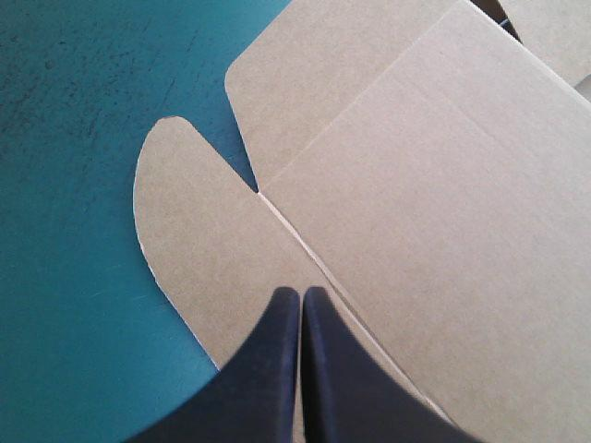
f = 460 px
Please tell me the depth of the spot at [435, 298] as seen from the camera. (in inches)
about 11.0 inches
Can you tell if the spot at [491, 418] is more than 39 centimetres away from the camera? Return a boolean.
false
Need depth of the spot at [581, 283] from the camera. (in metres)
about 0.256 metres
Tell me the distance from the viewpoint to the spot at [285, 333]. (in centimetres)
about 9.3 centimetres
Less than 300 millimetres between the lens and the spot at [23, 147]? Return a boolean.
false
